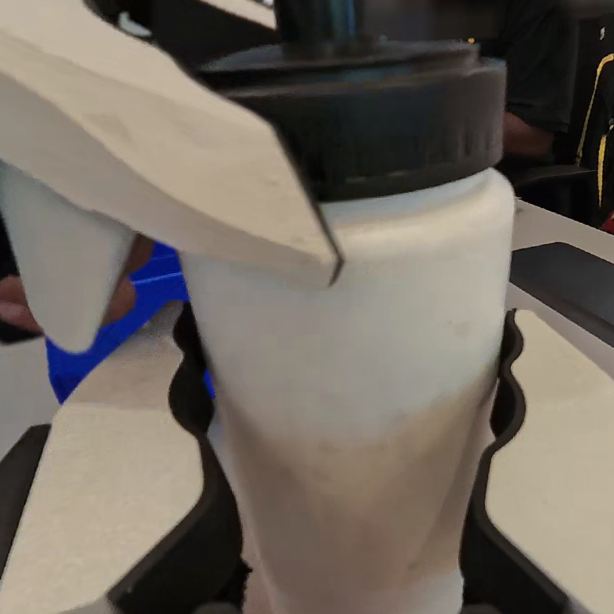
At what distance from the camera does the spot at pixel (586, 417) appear?
A: 0.350 meters
B: 0.083 meters
C: 0.171 meters
B
What is the distance between the camera and the spot at pixel (530, 291)?
A: 0.217 meters
B: 0.148 meters
C: 0.467 meters
D: 0.318 meters
C
Report the depth value at the spot at pixel (463, 249).
A: 0.030 meters
B: 0.086 meters
C: 0.051 meters
B
Tell me the distance from the viewpoint to the spot at pixel (320, 264).
A: 0.134 meters
B: 0.070 meters
B
